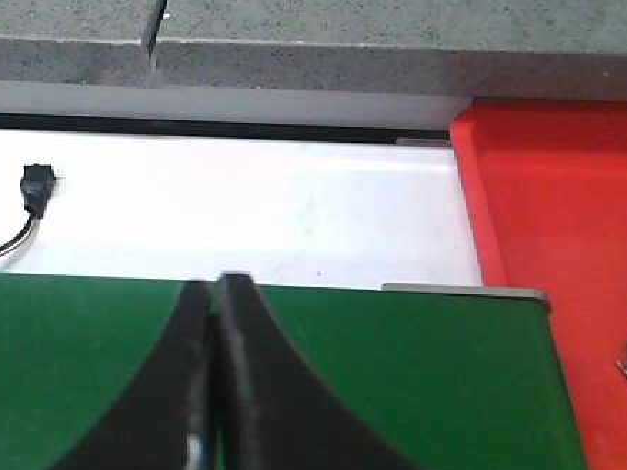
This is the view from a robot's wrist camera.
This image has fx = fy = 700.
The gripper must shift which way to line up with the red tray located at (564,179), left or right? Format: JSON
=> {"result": "right"}
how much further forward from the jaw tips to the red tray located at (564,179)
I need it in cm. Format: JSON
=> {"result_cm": 35}
